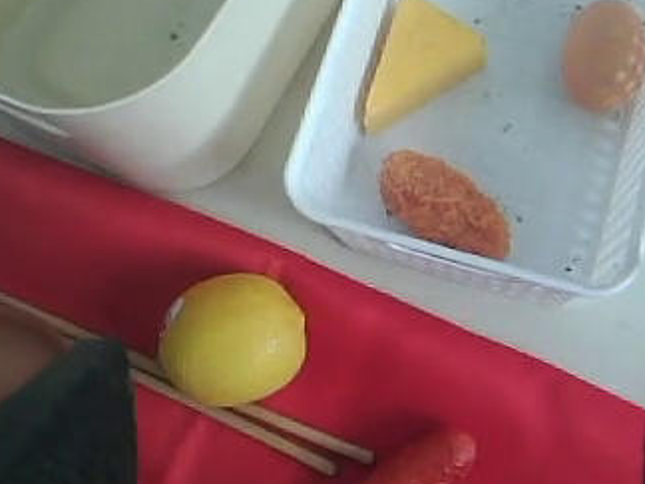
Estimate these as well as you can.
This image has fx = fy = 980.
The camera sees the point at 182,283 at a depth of 0.483 metres.
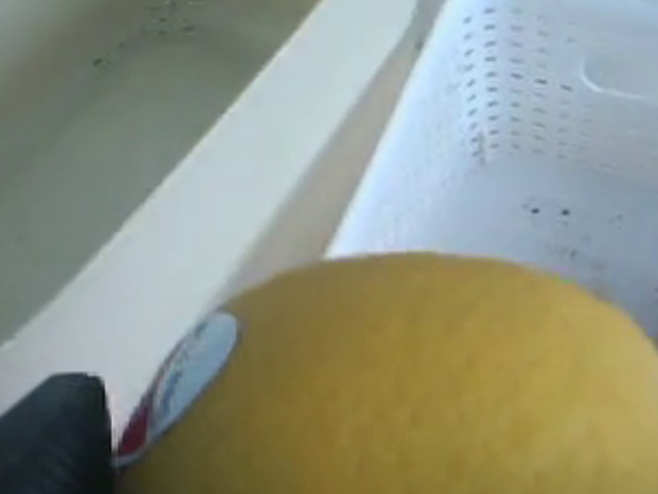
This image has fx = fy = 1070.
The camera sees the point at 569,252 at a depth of 0.388 metres.
